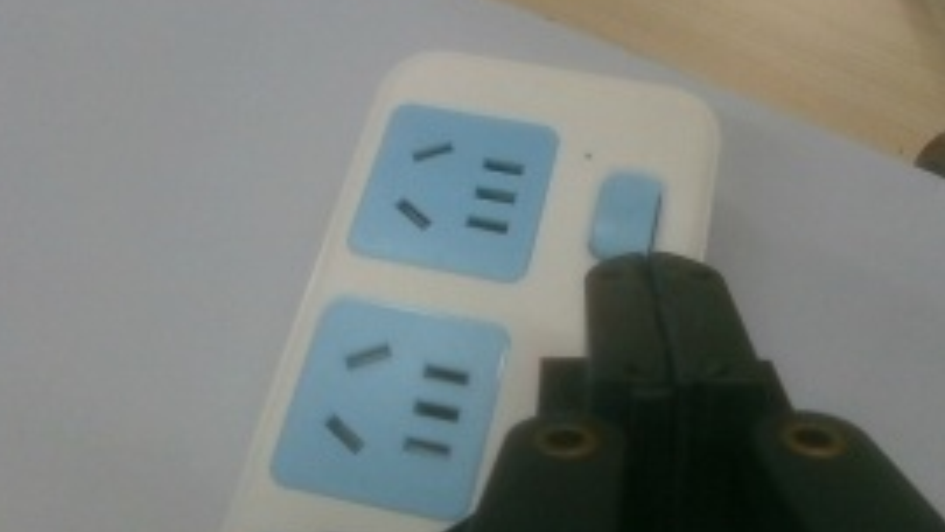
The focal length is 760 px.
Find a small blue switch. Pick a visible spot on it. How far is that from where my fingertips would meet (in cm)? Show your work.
Where the fingertips would meet: at (640, 310), depth: about 11.2 cm
Small blue switch: at (624, 215), depth: about 14.4 cm
Forward = object depth - fingertip depth = 14.4 - 11.2 = 3.2 cm
Right of the fingertips: about 0.0 cm
Down from the fingertips: about -1.6 cm
Straight-line distance = sqrt(forward^2 + right^2 + down^2) = sqrt(3.2^2 + 0.0^2 + (-1.6)^2) = 3.6 cm
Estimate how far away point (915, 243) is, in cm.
17.6
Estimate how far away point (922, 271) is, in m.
0.17
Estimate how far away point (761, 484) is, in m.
0.07
